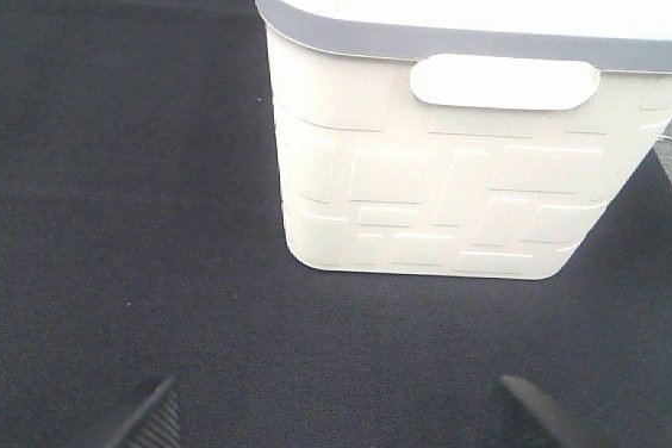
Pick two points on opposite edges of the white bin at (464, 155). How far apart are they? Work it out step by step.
Real size ≈ 20.8 cm
Edges: (277, 140), (657, 140)
Size in pixels = 657 − 277 = 380 px
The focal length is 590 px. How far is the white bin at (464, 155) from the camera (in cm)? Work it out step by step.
Distance = focal length × real size ÷ size in pixels = 590 × 20.8 ÷ 380 = 32.3 cm
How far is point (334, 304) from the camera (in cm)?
43.0
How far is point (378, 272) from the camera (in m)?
0.450
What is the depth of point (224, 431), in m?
0.366
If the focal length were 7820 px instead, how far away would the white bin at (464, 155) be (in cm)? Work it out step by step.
Distance = focal length × real size ÷ size in pixels = 7820 × 20.8 ÷ 380 = 428.0 cm
